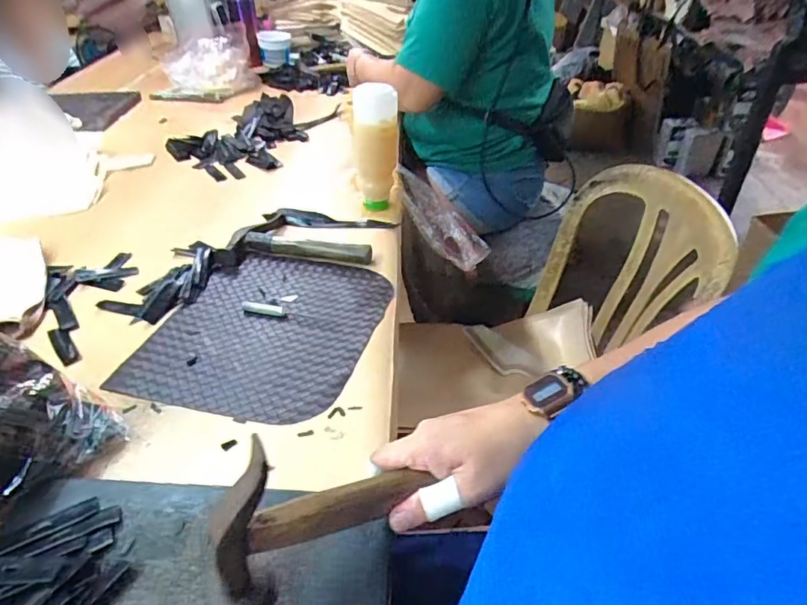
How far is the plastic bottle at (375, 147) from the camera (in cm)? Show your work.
Opposite edges: (375, 82), (375, 211)
Actual span ≈ 18.9 cm
Span in pixels = 211 − 82 = 129 px
Focal length ≈ 530 px
Distance from the camera = focal length × actual span ÷ span in pixels = 530 × 18.9 ÷ 129 = 77.7 cm
